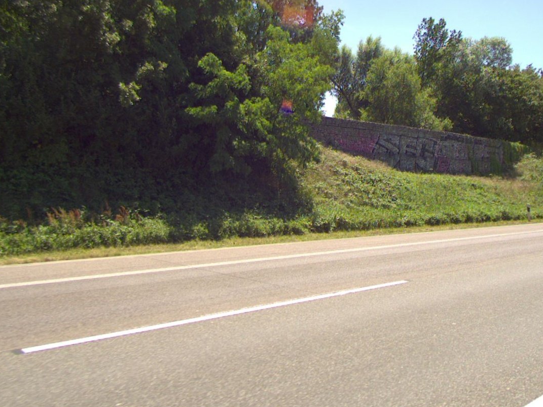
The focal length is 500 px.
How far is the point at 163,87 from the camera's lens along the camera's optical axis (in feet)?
60.9

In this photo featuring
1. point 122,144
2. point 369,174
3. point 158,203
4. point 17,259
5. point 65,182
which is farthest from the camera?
point 369,174

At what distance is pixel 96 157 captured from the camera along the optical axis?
1908 centimetres

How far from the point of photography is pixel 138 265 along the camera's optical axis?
10351mm

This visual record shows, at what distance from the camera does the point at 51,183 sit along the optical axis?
15878mm

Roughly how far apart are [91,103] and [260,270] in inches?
409

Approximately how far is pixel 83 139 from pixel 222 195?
5784 millimetres

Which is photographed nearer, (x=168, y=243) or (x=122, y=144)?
(x=168, y=243)

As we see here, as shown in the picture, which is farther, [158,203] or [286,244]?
[158,203]

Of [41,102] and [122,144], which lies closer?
[41,102]

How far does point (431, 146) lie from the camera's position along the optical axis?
3692 centimetres

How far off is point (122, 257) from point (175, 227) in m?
4.03

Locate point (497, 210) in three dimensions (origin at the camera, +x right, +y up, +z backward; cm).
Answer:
(1321, -38, -2936)

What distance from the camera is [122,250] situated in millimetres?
12917

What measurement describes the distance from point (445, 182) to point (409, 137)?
4541mm

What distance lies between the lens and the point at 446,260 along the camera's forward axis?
1121cm

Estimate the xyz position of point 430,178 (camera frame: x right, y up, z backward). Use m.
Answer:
(10.08, 1.51, -31.99)

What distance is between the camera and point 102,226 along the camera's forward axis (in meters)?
14.6

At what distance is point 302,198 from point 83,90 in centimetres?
989

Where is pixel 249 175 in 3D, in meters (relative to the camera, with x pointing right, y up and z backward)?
(-0.97, 1.22, -22.30)

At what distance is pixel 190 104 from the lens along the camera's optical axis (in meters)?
20.4

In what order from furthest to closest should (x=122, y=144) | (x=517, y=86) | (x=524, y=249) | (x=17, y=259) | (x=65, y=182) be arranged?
(x=517, y=86) → (x=122, y=144) → (x=65, y=182) → (x=524, y=249) → (x=17, y=259)

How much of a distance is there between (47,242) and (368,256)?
835 centimetres
